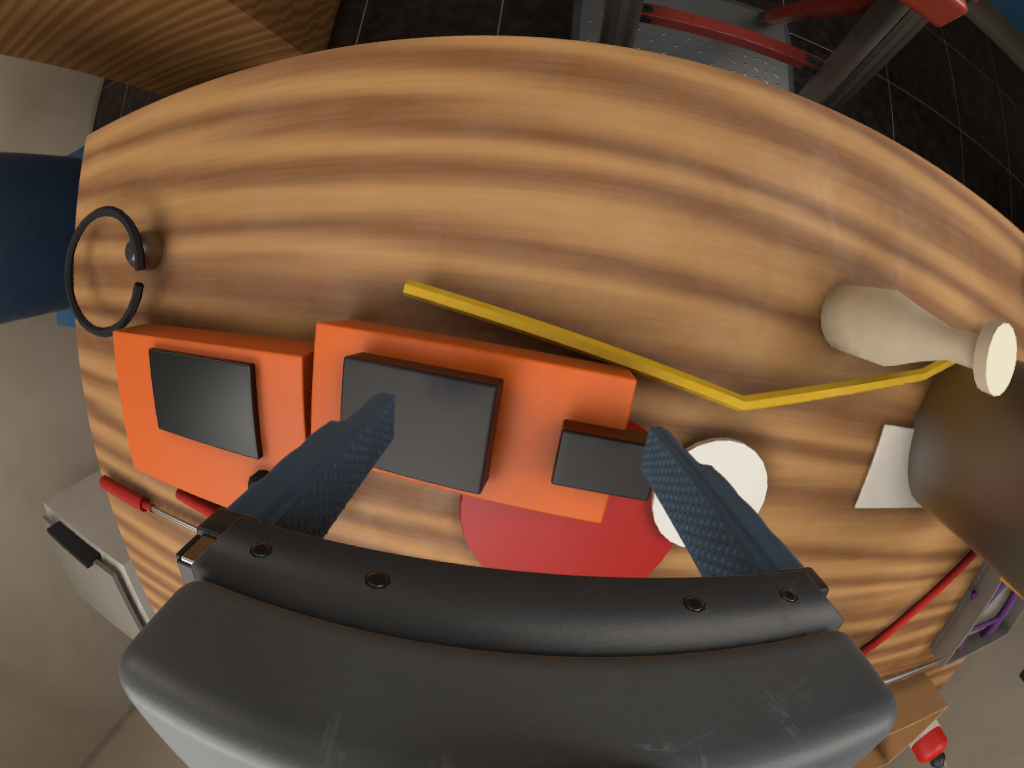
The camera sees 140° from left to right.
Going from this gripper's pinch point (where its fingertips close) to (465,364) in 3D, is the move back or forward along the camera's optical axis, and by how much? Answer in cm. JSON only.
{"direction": "forward", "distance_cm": 5.2}

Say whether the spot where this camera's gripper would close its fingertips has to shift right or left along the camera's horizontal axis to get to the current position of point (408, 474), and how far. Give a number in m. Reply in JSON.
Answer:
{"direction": "left", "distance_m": 0.070}

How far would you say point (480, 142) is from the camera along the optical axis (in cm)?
27.0

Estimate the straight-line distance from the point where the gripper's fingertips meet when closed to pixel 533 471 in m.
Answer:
0.067

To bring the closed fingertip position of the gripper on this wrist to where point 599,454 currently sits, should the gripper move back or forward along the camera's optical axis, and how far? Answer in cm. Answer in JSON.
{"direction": "forward", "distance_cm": 2.6}

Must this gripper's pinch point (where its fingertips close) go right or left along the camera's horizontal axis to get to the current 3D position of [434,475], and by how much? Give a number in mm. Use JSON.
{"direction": "left", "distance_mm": 52}

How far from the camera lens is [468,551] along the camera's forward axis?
0.360 meters

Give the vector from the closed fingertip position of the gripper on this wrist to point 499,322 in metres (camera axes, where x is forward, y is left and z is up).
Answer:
(0.070, 0.013, 0.066)

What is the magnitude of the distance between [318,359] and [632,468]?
0.728ft

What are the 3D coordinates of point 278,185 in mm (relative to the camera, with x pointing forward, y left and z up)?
(291, 199, 169)

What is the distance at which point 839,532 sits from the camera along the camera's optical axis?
12.58 inches

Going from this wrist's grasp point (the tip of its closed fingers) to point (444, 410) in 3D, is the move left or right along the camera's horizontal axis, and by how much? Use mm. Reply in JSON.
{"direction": "left", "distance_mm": 44}

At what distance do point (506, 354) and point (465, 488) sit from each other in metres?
0.086

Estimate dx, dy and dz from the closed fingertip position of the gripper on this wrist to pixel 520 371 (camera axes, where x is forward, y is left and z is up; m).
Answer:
(0.048, -0.001, 0.032)

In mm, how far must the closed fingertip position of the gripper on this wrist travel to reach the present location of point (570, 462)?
46

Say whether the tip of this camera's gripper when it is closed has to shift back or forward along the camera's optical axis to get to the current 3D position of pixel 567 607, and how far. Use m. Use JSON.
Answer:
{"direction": "back", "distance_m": 0.142}

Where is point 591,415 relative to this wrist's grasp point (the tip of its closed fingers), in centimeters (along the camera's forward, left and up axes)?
(4.6, -4.4, 0.5)

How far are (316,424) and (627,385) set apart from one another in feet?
0.721

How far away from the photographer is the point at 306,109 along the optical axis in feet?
0.889

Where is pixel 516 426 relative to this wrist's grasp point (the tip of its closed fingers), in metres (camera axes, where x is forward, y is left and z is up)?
(0.054, 0.002, -0.002)
